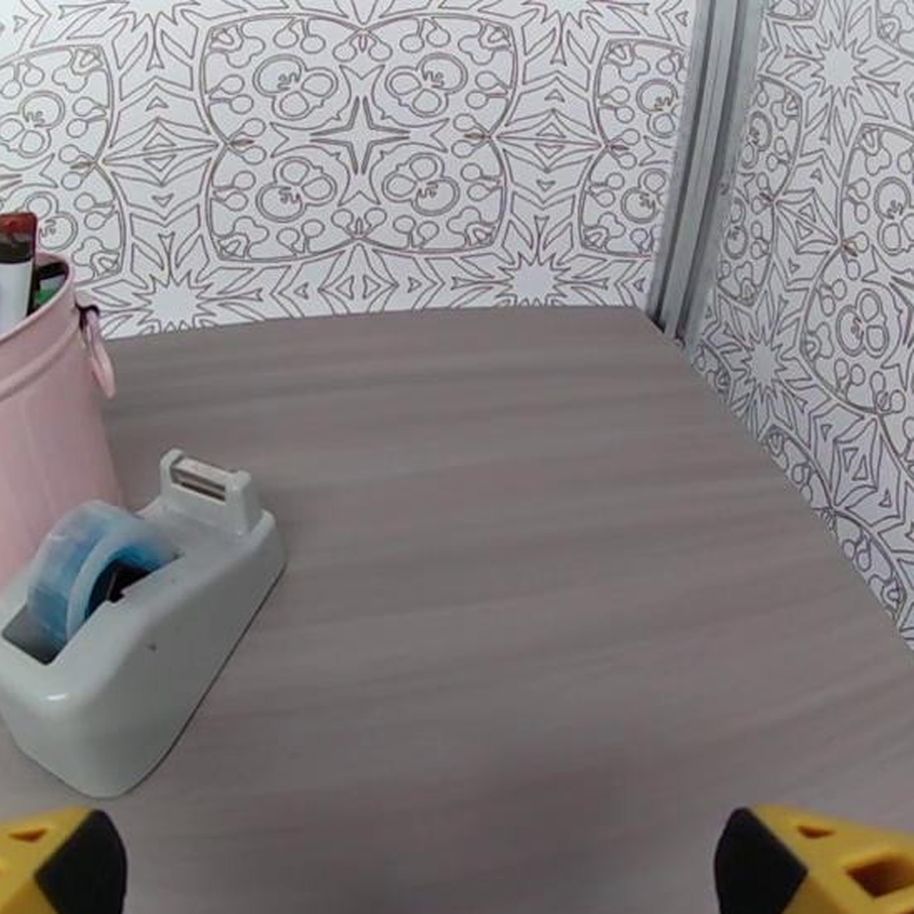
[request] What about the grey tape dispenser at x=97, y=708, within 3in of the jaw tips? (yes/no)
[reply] no
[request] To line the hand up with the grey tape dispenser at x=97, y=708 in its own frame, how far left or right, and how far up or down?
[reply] left by 3.6in, then down by 1.5in
